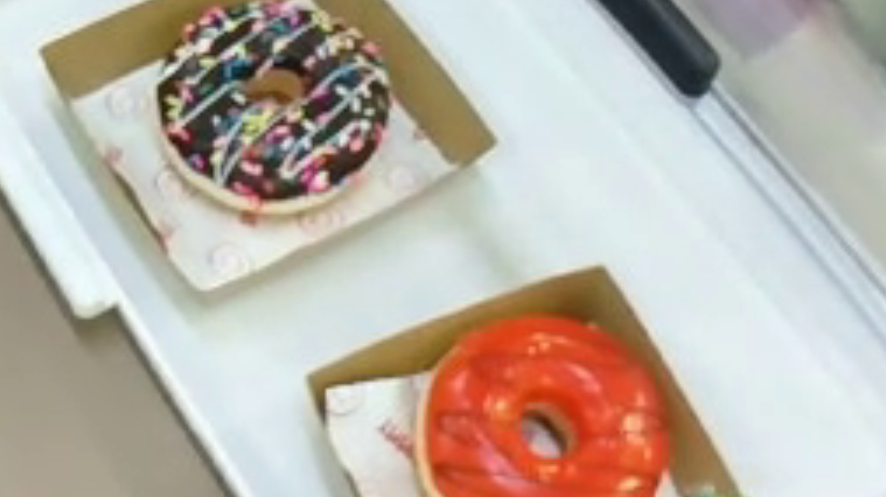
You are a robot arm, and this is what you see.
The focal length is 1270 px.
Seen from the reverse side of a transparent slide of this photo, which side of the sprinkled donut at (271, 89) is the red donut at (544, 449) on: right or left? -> Left.
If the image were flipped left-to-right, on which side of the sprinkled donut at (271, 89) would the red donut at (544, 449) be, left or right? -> Left.
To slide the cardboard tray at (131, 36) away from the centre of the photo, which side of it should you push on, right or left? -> Right.
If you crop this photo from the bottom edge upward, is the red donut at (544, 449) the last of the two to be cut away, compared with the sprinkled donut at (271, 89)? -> No.
